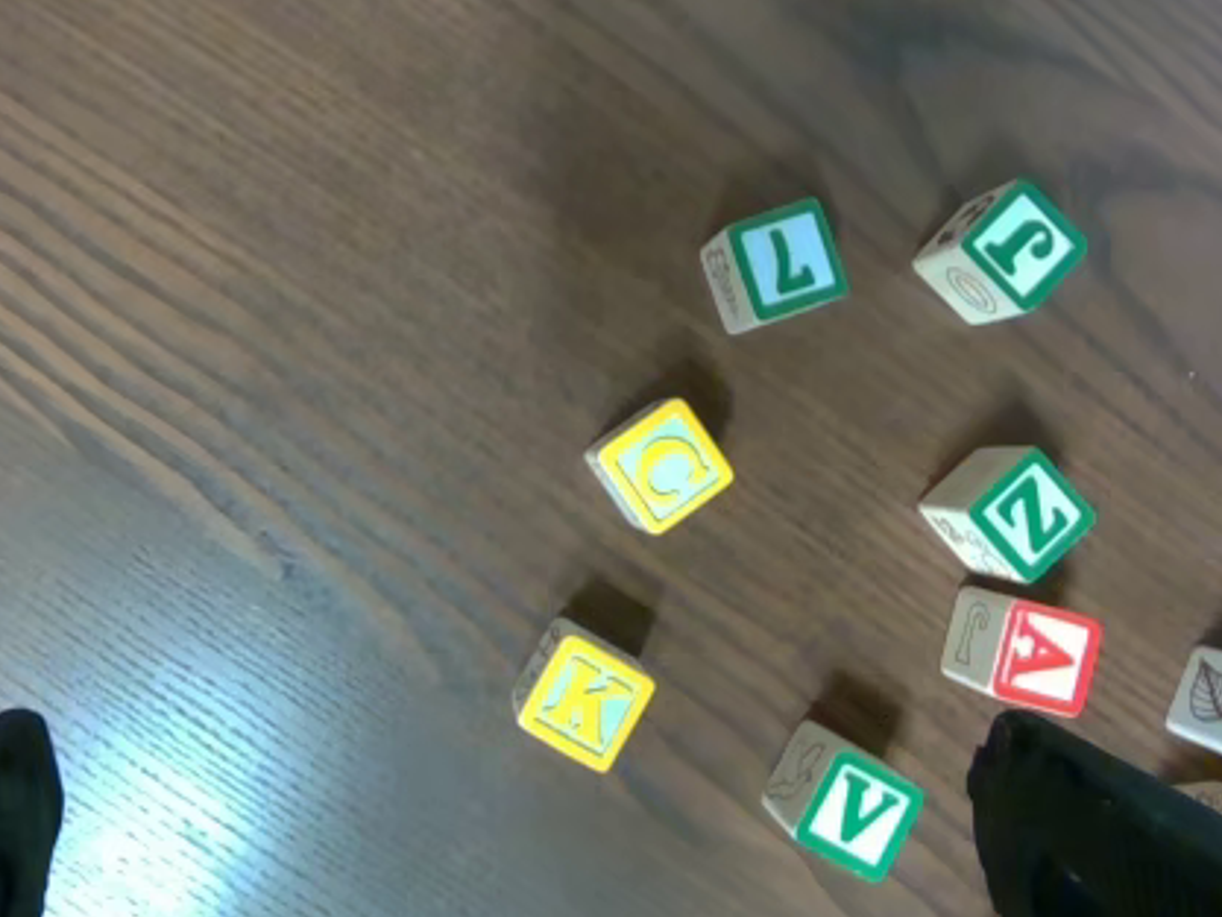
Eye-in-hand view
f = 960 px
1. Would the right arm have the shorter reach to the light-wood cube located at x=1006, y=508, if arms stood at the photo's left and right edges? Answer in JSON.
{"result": "yes"}
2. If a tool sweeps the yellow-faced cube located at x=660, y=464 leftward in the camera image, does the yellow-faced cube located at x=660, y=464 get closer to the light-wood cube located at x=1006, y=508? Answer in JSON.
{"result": "no"}
